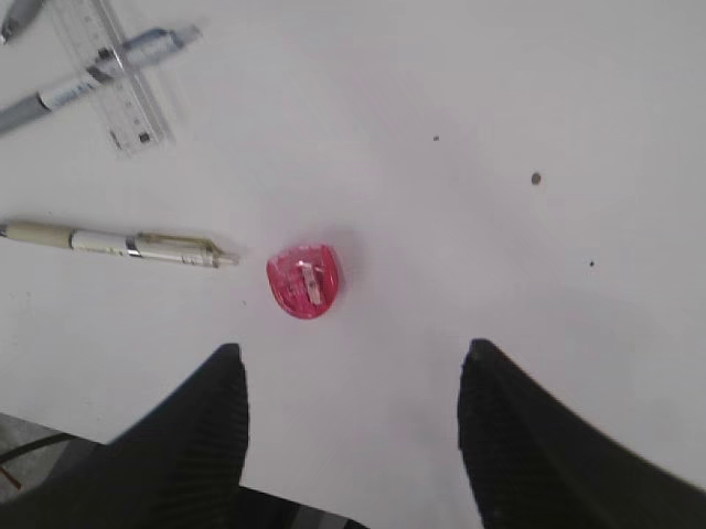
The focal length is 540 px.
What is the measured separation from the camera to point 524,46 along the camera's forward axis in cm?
28.9

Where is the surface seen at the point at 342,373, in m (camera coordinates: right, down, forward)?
(-0.008, 0.078, 0.325)

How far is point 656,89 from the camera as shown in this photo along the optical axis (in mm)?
287

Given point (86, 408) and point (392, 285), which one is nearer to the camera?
point (392, 285)

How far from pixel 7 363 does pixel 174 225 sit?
0.467 feet

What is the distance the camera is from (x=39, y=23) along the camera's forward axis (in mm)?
305

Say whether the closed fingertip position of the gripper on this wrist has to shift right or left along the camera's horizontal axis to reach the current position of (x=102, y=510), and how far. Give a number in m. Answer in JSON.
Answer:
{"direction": "left", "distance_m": 0.028}

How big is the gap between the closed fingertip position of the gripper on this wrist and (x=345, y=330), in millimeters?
201

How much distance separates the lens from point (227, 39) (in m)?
0.30

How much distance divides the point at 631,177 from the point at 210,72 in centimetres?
23.8

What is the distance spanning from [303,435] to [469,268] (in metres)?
0.14

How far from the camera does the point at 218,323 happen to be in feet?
1.07

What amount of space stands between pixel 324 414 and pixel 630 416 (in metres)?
0.18

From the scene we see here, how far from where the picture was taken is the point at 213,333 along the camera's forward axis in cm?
32.7

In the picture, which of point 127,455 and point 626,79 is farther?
point 626,79

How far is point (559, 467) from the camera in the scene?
0.235ft

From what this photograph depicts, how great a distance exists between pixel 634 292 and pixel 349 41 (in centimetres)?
21.0

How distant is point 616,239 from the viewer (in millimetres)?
300

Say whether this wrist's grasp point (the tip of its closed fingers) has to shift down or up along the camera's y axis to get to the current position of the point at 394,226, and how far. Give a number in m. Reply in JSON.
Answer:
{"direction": "up", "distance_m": 0.035}

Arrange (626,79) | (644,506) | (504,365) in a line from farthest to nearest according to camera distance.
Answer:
(626,79)
(504,365)
(644,506)

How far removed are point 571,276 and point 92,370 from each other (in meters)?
0.29

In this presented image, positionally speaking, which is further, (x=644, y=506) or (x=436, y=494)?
(x=436, y=494)

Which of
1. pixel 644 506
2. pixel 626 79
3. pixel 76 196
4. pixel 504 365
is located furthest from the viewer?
pixel 76 196

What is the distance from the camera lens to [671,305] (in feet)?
0.99

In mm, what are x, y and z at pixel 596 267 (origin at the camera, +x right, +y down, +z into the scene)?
(134, 13, 303)

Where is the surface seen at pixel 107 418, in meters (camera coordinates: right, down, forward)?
(-0.155, 0.109, 0.342)

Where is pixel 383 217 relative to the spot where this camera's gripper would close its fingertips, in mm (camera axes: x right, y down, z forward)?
(17, -40, 187)
